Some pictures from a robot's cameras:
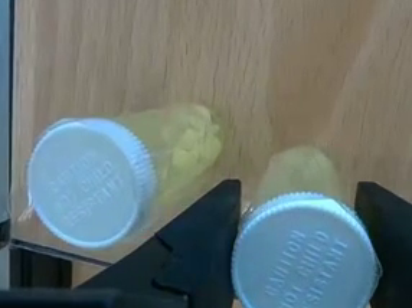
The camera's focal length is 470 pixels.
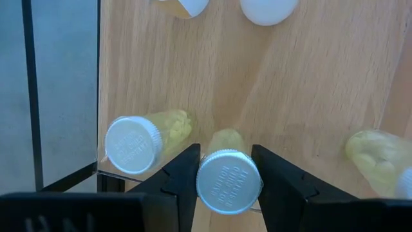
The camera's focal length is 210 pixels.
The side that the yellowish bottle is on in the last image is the left.
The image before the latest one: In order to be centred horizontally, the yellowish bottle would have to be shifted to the right.
